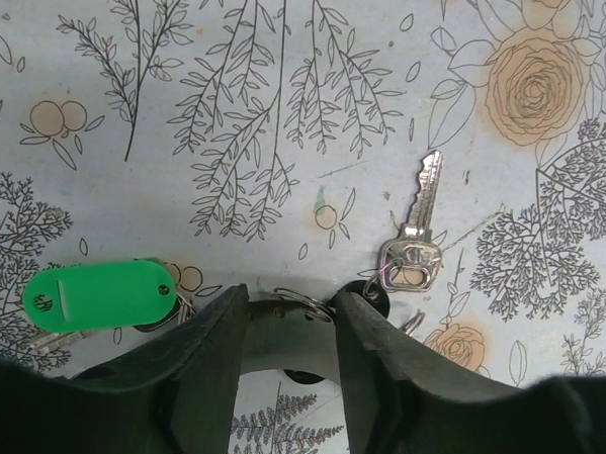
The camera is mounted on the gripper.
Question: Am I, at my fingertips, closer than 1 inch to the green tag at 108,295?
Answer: no

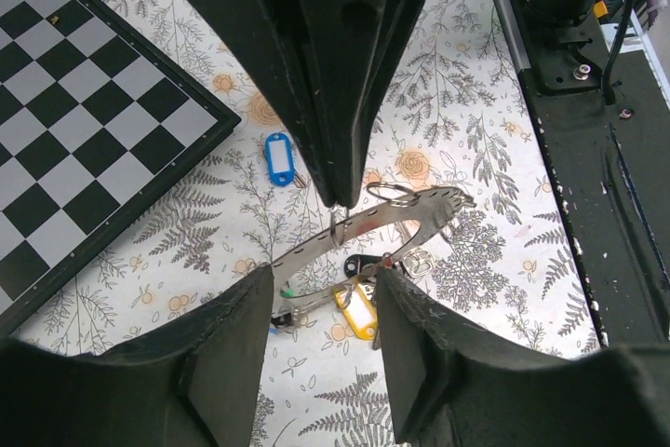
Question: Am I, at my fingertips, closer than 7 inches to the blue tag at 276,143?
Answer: no

